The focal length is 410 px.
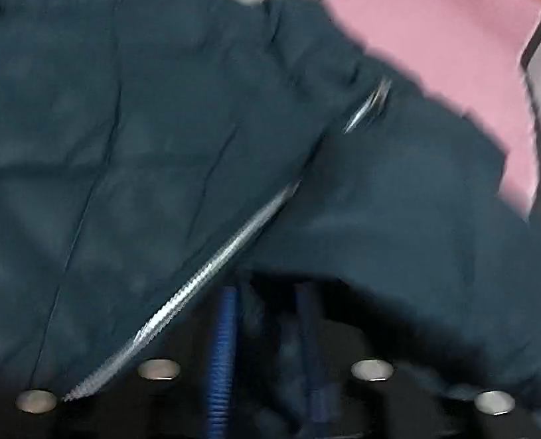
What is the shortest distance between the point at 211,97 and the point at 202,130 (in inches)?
1.17

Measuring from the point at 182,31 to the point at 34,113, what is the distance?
0.126 metres

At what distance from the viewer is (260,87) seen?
25.5cm

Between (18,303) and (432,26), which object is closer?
(18,303)

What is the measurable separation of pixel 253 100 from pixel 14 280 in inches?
6.87

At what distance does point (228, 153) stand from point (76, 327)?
0.121 m

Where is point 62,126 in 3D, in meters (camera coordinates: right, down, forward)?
(-0.101, -0.044, 0.175)

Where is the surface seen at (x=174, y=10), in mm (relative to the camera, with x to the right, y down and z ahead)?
(-68, -149, 257)

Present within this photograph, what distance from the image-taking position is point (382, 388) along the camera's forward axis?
71 mm

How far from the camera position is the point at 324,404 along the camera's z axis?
0.228ft

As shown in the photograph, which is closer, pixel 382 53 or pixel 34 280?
pixel 34 280

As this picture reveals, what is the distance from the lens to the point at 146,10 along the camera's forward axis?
246 mm

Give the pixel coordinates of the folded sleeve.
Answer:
(436, 236)

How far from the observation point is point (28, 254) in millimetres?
138

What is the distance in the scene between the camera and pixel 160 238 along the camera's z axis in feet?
0.566

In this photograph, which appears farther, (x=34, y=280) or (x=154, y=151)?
(x=154, y=151)

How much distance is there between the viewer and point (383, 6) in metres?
0.504

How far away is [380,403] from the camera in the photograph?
6.9 centimetres
